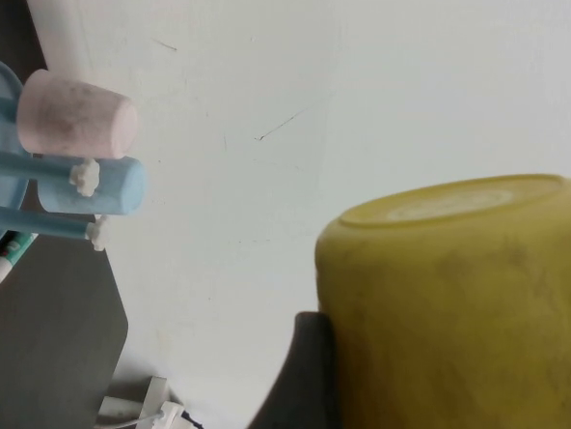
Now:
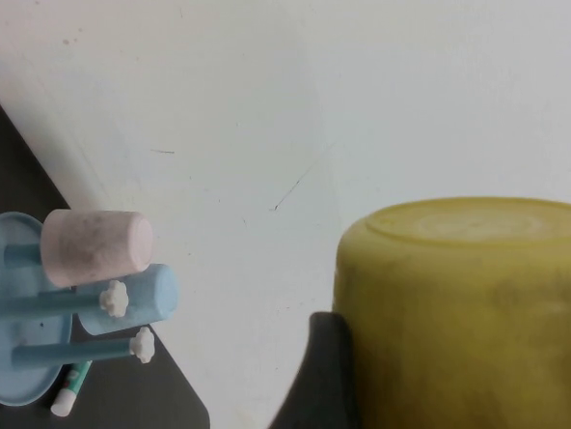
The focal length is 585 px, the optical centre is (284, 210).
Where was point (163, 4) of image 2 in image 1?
out of view
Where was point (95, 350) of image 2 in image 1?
[47, 223]
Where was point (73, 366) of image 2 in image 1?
[16, 236]
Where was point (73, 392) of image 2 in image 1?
[10, 263]
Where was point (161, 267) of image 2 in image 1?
[135, 162]
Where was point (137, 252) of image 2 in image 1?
[118, 137]
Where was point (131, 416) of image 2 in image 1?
[58, 304]
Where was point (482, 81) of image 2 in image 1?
[504, 72]
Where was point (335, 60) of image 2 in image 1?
[371, 4]
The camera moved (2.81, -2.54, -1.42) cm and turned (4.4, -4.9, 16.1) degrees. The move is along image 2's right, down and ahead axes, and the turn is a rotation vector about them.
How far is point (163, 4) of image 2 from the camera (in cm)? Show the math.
In image 1: out of view, so can't triangulate
Depth ≈ 54.4 cm
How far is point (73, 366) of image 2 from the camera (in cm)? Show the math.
In image 1: (16, 236)
Lens distortion: small
Corrected for the turn = (16, 236) rotated by (-4.4, 4.9, -16.1) degrees = (95, 344)
Shift in x = 95 − 73 = 22 px
Pixels from centre = 95 − 284 = -189 px
Depth = (focal length × move right − pixels from centre × move ahead) / shift = (585 × 2.81 − (-189) × (-1.42)) / 22 = (1643.85 − 268.38) / 22 = 1375.47 / 22 = 62.5 cm
